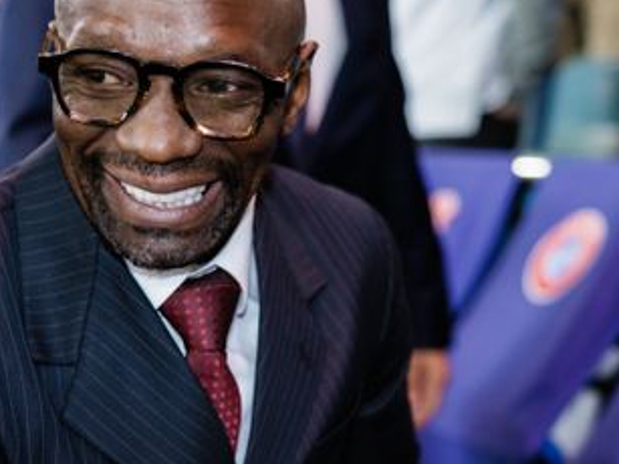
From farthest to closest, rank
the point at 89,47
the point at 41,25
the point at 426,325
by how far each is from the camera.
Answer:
the point at 426,325 > the point at 41,25 > the point at 89,47

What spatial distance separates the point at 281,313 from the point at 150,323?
16 cm

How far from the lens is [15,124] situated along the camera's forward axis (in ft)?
7.06

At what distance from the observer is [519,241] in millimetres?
3400

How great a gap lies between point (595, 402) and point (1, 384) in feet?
6.41

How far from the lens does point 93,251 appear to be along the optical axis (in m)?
1.49

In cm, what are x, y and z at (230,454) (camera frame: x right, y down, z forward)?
(-8, 22, 149)

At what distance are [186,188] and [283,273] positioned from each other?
20cm

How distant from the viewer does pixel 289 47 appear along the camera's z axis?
1490 millimetres

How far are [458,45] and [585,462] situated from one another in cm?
204

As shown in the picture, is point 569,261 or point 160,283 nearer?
point 160,283

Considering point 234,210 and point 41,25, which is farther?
point 41,25

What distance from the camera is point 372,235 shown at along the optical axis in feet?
5.73

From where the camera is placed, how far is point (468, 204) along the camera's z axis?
12.0 feet

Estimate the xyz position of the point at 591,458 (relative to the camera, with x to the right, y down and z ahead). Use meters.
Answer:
(0.49, 0.40, 2.70)

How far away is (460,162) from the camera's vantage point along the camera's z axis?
3794 mm

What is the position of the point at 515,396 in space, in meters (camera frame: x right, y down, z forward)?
(0.39, 0.32, 2.96)

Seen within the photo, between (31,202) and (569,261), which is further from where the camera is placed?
(569,261)

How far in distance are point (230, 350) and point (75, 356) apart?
0.70ft

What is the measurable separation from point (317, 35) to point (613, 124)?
8.55 ft

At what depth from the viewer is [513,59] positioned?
4.70m

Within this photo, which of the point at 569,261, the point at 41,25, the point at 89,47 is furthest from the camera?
the point at 569,261

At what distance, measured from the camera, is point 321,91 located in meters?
2.47
